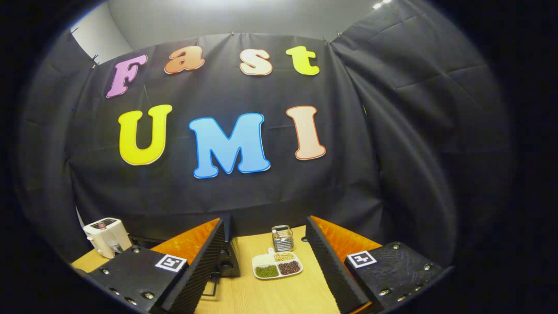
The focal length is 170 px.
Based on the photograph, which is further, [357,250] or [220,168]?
[220,168]

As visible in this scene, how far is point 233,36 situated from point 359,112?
92.9 centimetres

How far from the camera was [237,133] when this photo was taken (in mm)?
682

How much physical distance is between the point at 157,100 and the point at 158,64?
0.278 metres

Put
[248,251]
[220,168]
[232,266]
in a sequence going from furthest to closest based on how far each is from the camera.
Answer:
[220,168] > [248,251] > [232,266]

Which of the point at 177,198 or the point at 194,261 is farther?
the point at 177,198

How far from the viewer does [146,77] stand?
0.564m

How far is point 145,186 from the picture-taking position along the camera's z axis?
560mm

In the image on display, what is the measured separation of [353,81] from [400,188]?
29.86 inches

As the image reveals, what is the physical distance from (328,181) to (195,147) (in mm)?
654

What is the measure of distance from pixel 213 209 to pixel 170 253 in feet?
2.093

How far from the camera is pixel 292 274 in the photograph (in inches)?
14.54

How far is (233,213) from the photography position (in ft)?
2.173

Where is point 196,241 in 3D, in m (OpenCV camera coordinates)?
(-0.059, 0.072, 0.095)

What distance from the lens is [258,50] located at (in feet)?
2.465

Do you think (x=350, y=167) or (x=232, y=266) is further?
(x=350, y=167)

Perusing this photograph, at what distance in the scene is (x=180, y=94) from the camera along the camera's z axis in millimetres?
621

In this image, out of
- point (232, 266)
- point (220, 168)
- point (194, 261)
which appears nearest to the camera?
point (194, 261)

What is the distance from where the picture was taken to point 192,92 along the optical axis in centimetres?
63.8

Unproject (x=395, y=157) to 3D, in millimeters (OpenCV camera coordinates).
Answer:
(633, 6, 731)

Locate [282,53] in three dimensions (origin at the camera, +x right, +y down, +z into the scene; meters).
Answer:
(0.036, -0.684, 0.788)

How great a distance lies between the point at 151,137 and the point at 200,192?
0.368m

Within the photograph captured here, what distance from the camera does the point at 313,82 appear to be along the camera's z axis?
82.0 centimetres
